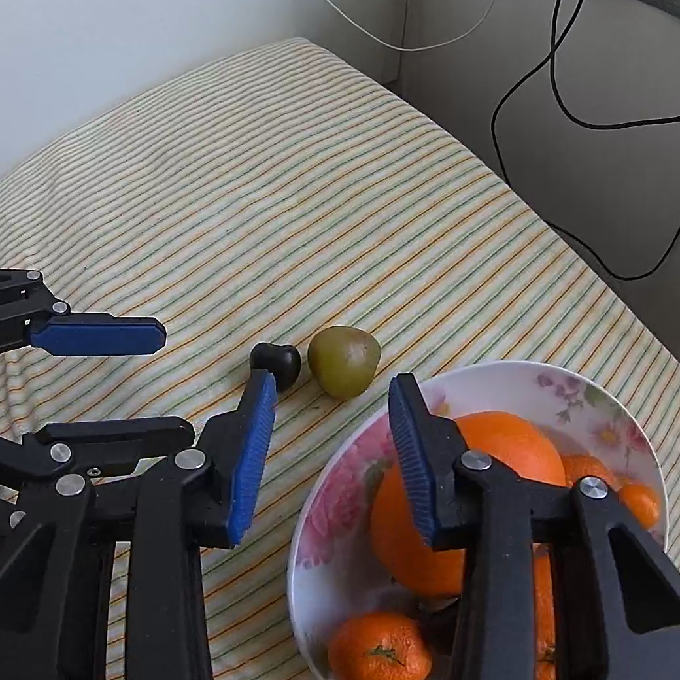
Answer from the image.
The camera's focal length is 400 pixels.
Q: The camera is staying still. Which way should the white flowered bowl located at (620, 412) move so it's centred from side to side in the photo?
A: Left.
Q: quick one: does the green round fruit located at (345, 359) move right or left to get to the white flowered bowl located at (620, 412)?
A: Right.
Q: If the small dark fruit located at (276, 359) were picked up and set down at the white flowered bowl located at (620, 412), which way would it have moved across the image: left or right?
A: Right.
